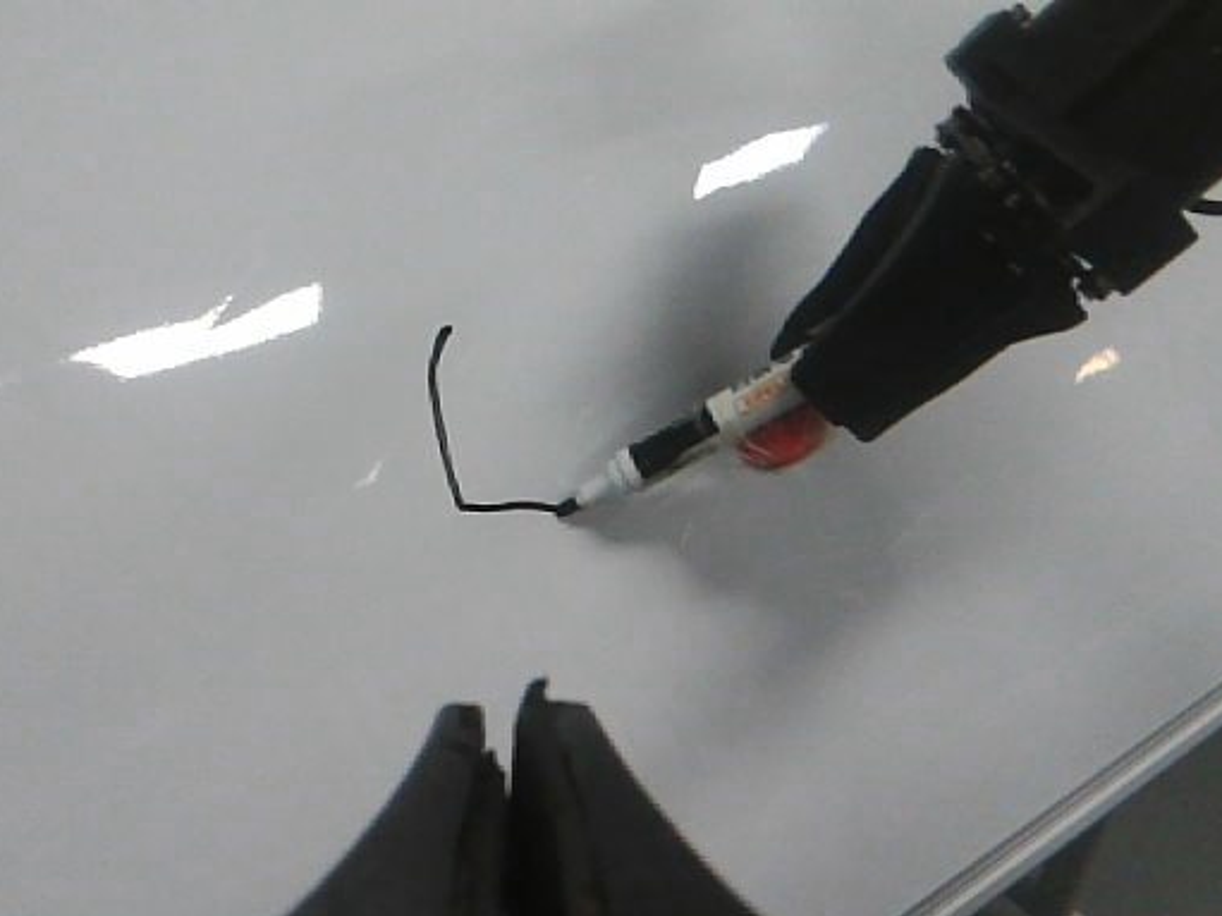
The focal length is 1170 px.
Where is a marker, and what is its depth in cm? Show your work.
Pixel: (740, 407)
Opposite edges: (557, 505), (790, 383)
Size in the image = √((790 − 557)² + (505 − 383)²) = 263 px
Physical size ≈ 8.1 cm
Distance from the camera = focal length × physical size ÷ size in the image = 1170 × 8.1 ÷ 263 = 36.0 cm
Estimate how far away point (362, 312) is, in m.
0.34
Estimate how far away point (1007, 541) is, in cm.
45.3
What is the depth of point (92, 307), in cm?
30.6
